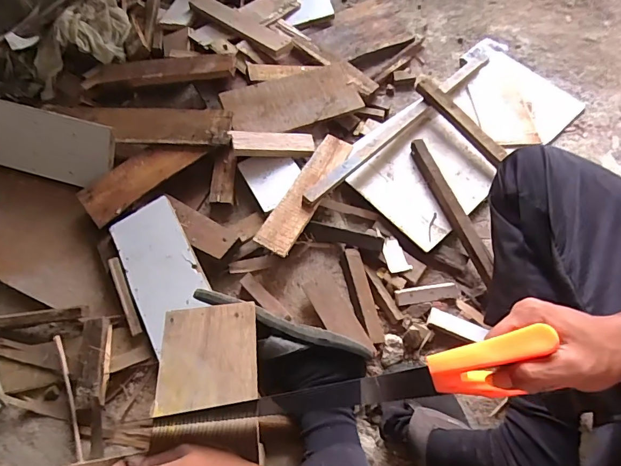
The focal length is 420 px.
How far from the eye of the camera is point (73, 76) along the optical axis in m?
0.997

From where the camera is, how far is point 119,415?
2.121 ft

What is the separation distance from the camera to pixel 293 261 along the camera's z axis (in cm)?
75.0

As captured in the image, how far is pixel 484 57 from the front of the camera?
101.7cm

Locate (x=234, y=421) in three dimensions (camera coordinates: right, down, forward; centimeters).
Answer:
(-7.6, 19.0, 42.2)

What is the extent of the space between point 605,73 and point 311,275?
0.876 metres

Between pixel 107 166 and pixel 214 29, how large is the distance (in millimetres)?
437

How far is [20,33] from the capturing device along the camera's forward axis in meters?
0.930

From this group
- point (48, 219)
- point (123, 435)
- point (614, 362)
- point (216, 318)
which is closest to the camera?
point (614, 362)

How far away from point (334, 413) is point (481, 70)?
0.836 metres

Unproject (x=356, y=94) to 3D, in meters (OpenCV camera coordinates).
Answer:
(0.101, -0.305, 0.925)

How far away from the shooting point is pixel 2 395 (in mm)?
655

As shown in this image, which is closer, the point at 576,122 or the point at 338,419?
the point at 338,419

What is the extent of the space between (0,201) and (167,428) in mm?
698

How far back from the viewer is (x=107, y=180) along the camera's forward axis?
81.3 cm

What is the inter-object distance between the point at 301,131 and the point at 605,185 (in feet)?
1.787

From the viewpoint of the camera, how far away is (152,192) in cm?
79.4

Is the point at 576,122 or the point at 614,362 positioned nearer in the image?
the point at 614,362

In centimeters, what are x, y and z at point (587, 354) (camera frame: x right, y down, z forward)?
(20.6, 9.0, 31.0)

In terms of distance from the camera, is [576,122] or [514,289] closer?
[514,289]

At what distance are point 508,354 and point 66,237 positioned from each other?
777mm

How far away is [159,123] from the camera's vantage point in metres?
0.850

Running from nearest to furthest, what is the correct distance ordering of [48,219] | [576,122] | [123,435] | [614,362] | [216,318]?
[614,362]
[216,318]
[123,435]
[48,219]
[576,122]
